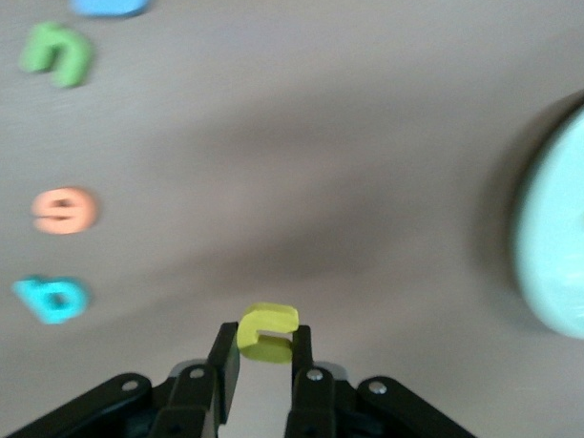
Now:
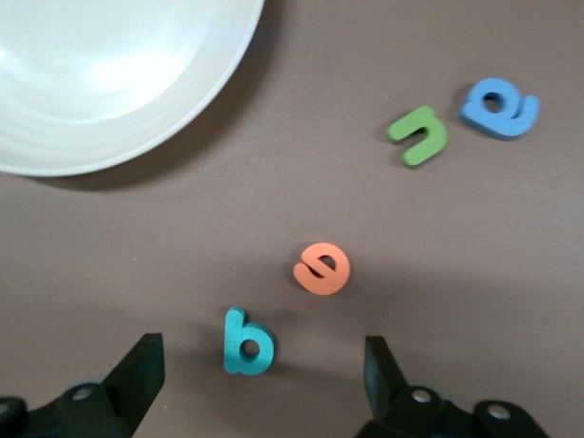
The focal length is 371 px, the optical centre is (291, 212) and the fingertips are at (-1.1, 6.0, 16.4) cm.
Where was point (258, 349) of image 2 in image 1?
[67, 296]
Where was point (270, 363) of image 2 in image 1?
[87, 299]
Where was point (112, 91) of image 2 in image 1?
out of view
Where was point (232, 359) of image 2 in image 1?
[47, 313]
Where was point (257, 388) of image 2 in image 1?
[91, 320]
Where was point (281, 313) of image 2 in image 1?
[58, 261]
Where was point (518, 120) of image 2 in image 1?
out of view
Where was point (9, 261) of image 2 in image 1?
out of view
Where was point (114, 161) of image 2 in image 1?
out of view
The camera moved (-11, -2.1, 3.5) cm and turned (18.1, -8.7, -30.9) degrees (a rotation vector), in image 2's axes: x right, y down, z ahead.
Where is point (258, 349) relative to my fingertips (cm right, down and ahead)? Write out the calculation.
Same point in image 1: (67, 296)
Lens distortion: small
Without the rotation = (67, 296) rotated by (-18.1, 8.7, 30.9) degrees = (83, 295)
Shift in x = 83 - 258 = -175 px
Pixels from centre = 83 - 291 = -208 px
Depth = (focal length * move right - pixels from centre * move ahead) / shift = (371 * (-11) - (-208) * 3.5) / (-175) = (-4081 - (-728)) / (-175) = -3353 / (-175) = 19.2 cm
Right of the camera = (x - centre x) * depth / focal length = (258 - 291) * 19.2 / 371 = -1.7 cm
Down from the camera = (y - centre y) * depth / focal length = (349 - 212) * 19.2 / 371 = 7.1 cm
Offset = (right, down, depth) - fingertips = (-1.7, 7.1, 19.2) - (-1.1, 6.0, 16.4) = (-0.6, 1.1, 2.8) cm
Between the fingers? no
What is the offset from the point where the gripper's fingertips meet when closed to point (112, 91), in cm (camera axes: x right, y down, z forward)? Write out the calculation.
Same point in image 1: out of view, so can't triangulate
Estimated depth ~ 18.6 cm
Right of the camera ~ -9.1 cm
Down from the camera ~ -6.2 cm
Offset = (right, down, depth) - fingertips = (-9.1, -6.2, 18.6) - (-1.1, 6.0, 16.4) = (-8.0, -12.2, 2.2) cm
Between the fingers? no
